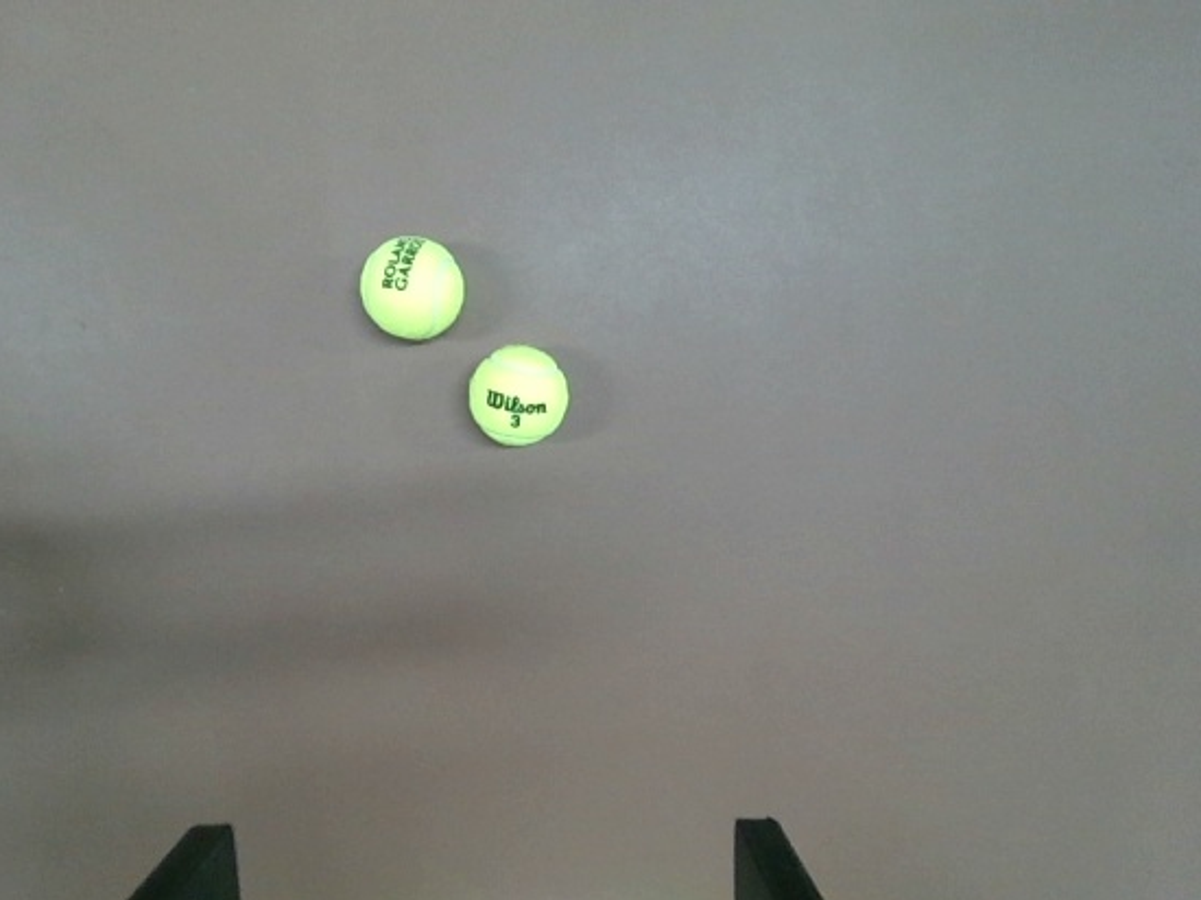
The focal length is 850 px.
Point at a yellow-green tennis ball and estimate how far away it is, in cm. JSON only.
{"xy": [413, 282], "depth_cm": 53.5}
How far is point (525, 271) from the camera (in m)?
0.597
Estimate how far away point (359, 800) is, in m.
0.686
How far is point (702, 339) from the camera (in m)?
0.607
